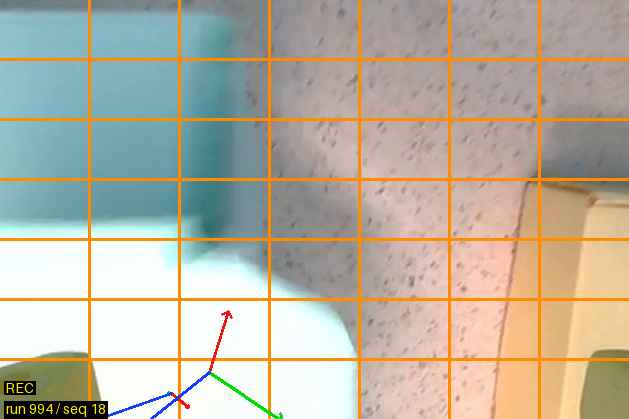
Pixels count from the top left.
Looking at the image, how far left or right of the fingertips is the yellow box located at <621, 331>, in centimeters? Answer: 13 cm to the right.
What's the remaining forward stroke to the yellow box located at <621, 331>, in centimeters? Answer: 16 cm.
